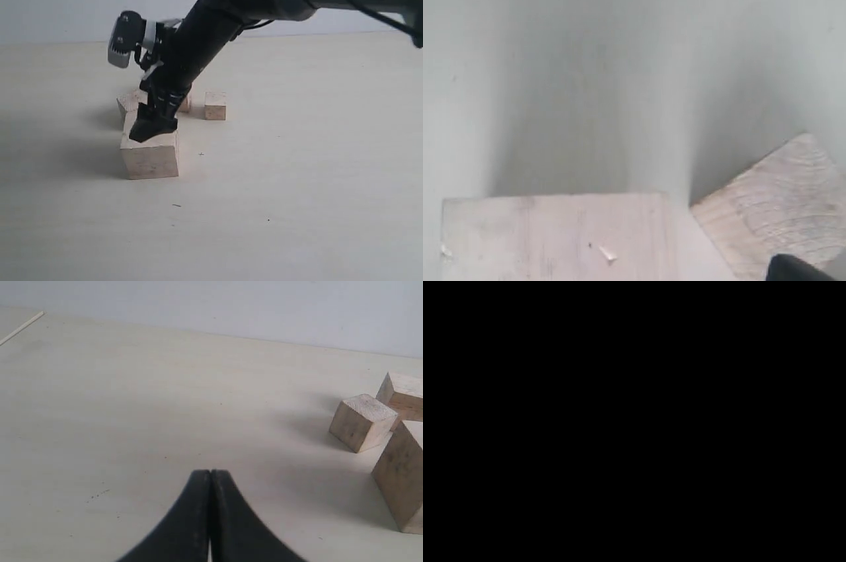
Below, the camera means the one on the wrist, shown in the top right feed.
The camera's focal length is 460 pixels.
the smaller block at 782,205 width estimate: 67 mm
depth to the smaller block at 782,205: 192 mm
